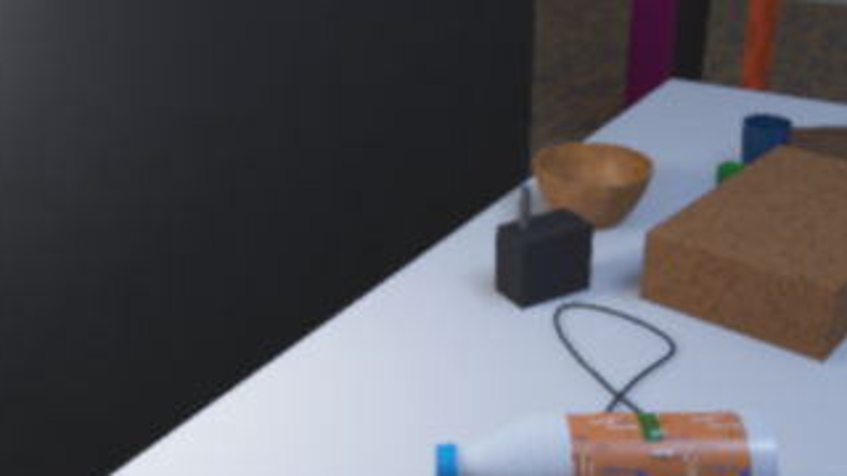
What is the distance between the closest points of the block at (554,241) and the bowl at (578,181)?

approximately 6.0 cm

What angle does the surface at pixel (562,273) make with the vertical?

approximately 0 deg

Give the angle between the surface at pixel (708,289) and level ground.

approximately 90 deg

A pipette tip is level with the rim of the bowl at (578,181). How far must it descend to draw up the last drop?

approximately 5.6 cm

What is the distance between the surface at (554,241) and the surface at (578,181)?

approximately 21.5 cm

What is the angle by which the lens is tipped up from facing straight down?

approximately 64 deg

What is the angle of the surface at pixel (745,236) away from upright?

approximately 90 deg

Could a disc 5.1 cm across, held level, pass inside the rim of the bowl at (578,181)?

yes

